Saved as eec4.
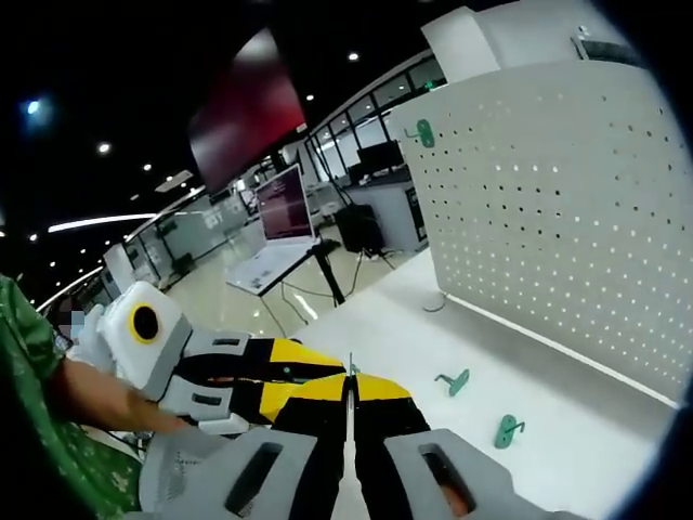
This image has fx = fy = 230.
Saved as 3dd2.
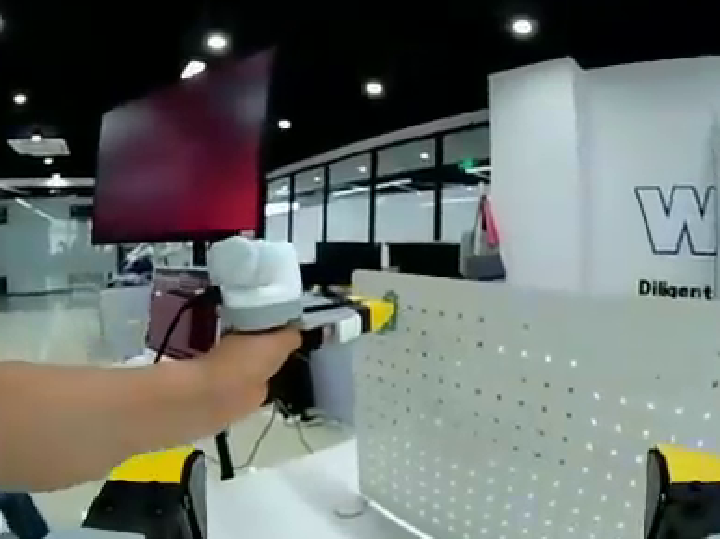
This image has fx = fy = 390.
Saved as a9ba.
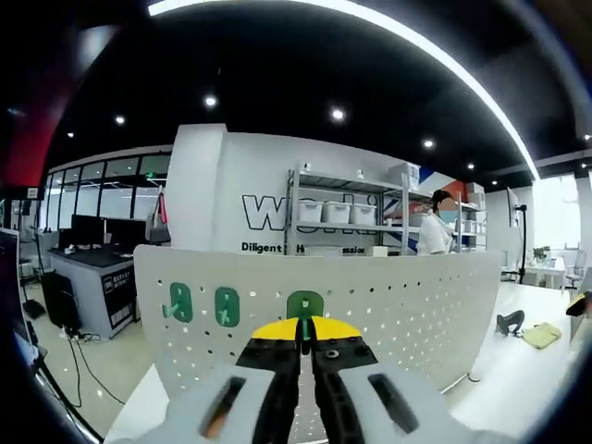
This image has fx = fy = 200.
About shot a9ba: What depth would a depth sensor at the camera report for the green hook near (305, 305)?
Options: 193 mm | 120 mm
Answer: 120 mm
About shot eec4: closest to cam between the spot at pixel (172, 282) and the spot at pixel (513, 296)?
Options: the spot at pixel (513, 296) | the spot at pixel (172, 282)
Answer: the spot at pixel (513, 296)
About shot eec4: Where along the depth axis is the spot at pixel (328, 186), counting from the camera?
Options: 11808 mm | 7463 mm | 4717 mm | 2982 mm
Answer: 4717 mm
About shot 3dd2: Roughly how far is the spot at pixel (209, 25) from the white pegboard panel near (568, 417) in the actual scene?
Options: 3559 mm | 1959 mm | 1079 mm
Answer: 3559 mm
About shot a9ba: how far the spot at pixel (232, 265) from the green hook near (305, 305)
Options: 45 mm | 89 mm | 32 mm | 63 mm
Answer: 89 mm
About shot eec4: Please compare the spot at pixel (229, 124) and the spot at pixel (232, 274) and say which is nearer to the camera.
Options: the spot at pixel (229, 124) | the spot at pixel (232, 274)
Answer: the spot at pixel (229, 124)
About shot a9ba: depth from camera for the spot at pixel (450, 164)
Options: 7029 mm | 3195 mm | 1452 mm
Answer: 3195 mm
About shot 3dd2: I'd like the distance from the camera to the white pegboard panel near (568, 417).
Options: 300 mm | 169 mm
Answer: 300 mm
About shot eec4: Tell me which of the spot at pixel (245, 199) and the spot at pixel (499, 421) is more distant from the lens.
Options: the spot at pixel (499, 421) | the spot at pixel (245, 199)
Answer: the spot at pixel (245, 199)
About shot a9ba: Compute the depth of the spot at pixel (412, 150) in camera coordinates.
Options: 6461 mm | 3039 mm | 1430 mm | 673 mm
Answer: 3039 mm
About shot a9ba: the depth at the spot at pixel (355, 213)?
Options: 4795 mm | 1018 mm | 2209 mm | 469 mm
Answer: 2209 mm
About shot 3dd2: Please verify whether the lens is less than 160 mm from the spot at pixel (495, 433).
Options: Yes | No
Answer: No
